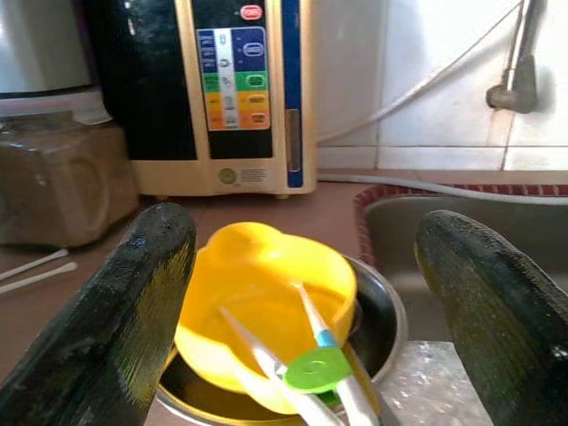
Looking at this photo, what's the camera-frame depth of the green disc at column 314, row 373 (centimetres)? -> 13.6 cm
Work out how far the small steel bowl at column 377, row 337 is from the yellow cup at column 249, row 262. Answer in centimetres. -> 10.3 cm
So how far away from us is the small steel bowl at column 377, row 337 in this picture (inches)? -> 8.2 in
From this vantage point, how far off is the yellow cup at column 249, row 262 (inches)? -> 10.3 in
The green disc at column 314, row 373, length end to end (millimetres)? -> 25 mm
